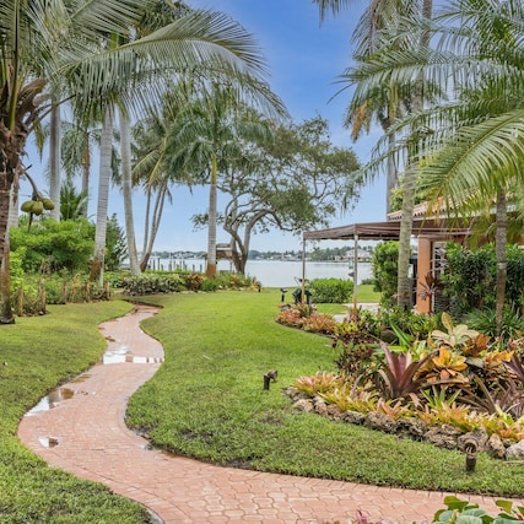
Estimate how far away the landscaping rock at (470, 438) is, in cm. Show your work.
Edges: (457, 439), (488, 439)
True size ≈ 30.6 cm
Apparent size = 488 − 457 = 31 px
Focal length ≈ 550 px
Distance from the camera = focal length × true size ÷ apparent size = 550 × 30.6 ÷ 31 = 542.9 cm
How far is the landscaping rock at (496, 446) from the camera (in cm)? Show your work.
Edges: (495, 434), (495, 458)
True size ≈ 23.3 cm
Apparent size = 458 − 434 = 24 px
Distance from the camera = focal length × true size ÷ apparent size = 550 × 23.3 ÷ 24 = 534.0 cm
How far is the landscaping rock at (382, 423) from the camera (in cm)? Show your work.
Edges: (365, 418), (397, 426)
True size ≈ 36.3 cm
Apparent size = √((397 − 365)² + (426 − 418)²) = 33 px
Distance from the camera = focal length × true size ÷ apparent size = 550 × 36.3 ÷ 33 = 605.0 cm
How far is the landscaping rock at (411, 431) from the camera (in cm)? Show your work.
Edges: (397, 421), (426, 430)
True size ≈ 32.1 cm
Apparent size = √((426 − 397)² + (430 − 421)²) = 30 px
Distance from the camera = focal length × true size ÷ apparent size = 550 × 32.1 ÷ 30 = 588.5 cm
